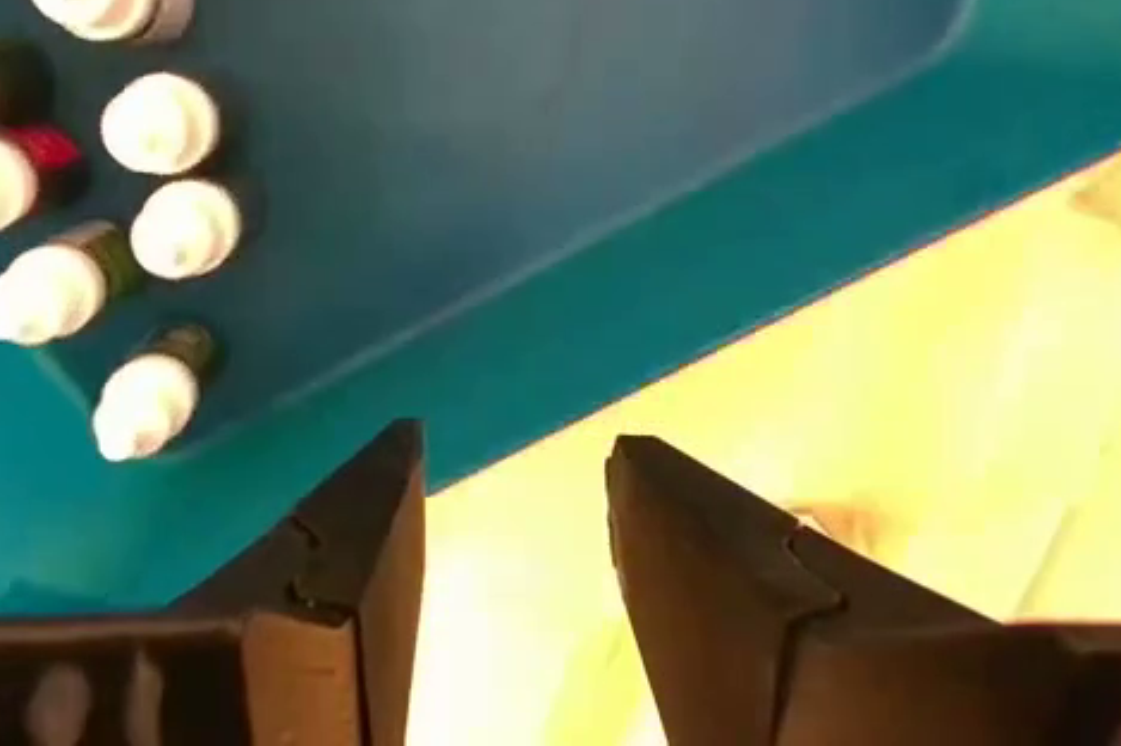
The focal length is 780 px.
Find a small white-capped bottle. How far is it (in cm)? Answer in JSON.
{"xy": [158, 125], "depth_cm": 13.7}
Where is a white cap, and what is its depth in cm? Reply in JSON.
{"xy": [187, 230], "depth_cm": 14.3}
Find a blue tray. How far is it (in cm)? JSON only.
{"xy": [610, 104], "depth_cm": 17.8}
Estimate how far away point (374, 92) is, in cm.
17.4
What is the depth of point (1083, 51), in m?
0.149
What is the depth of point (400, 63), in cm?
17.3
